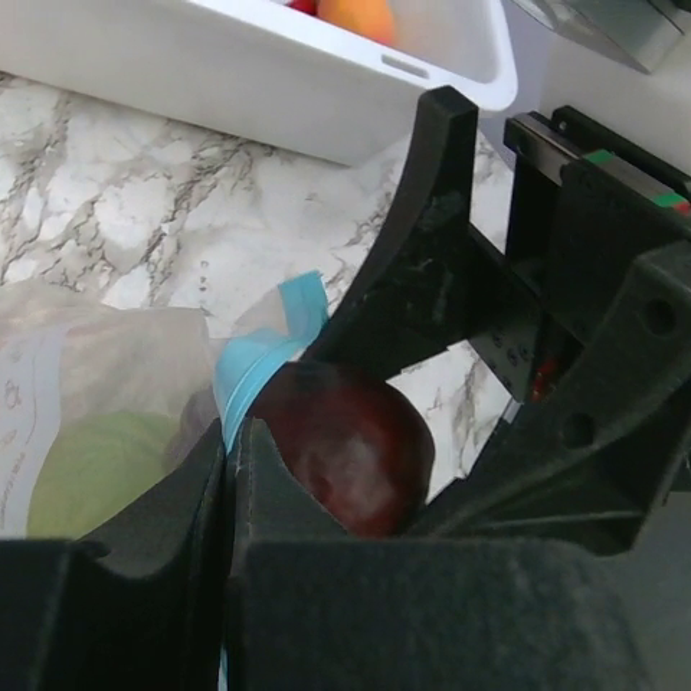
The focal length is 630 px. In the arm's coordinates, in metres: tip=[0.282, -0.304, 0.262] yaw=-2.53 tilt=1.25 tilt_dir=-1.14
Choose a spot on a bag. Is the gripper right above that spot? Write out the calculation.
Bag: pixel (91, 402)
Going straight down, the gripper lands at: (42, 510)
Error right in the picture ≈ -0.019 m, ignoring height (the point only appears right of the landing spot because of the viewpoint)
Error up in the picture ≈ 0.020 m
Picture right, in the arm's axes = (cos(yaw), sin(yaw)) = (cos(-2.53), sin(-2.53)) = (-0.819, -0.574)
Picture up, in the arm's axes = (-sin(yaw), cos(yaw)) = (0.574, -0.819)
Move = error right × picture right + error up × picture up = -0.019 × (-0.819, -0.574) + 0.020 × (0.574, -0.819) = (0.027, -0.005) m
Goal = tip + move = (0.282, -0.304) + (0.027, -0.005) = (0.309, -0.309) m
Distance to move = √(0.027² + (-0.005)²) = 0.027 m
Lined up (within 0.02 m)? 0.027 ≥ 0.02, so no
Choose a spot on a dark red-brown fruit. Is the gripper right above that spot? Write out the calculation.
Dark red-brown fruit: pixel (350, 431)
Going straight down, the gripper lands at: (42, 510)
Error right in the picture ≈ 0.045 m
Error up in the picture ≈ 0.006 m
Picture right, in the arm's axes = (cos(yaw), sin(yaw)) = (cos(-2.53), sin(-2.53)) = (-0.819, -0.574)
Picture up, in the arm's axes = (-sin(yaw), cos(yaw)) = (0.574, -0.819)
Move = error right × picture right + error up × picture up = 0.045 × (-0.819, -0.574) + 0.006 × (0.574, -0.819) = (-0.033, -0.031) m
Goal = tip + move = (0.282, -0.304) + (-0.033, -0.031) = (0.249, -0.335) m
Distance to move = √((-0.033)² + (-0.031)²) = 0.045 m
Lined up (within 0.02 m)? 0.045 ≥ 0.02, so no
